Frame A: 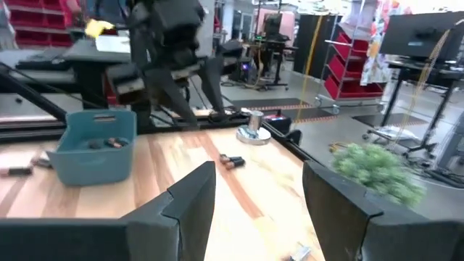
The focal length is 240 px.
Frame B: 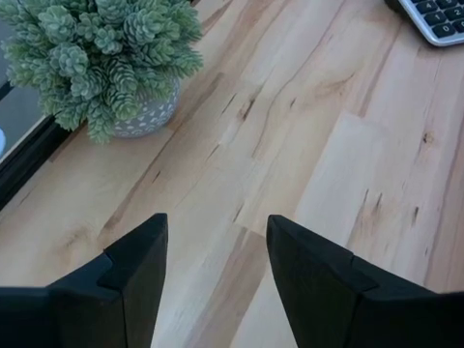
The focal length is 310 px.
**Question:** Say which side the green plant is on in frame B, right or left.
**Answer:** left

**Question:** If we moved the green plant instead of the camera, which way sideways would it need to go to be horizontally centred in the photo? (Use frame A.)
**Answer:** left

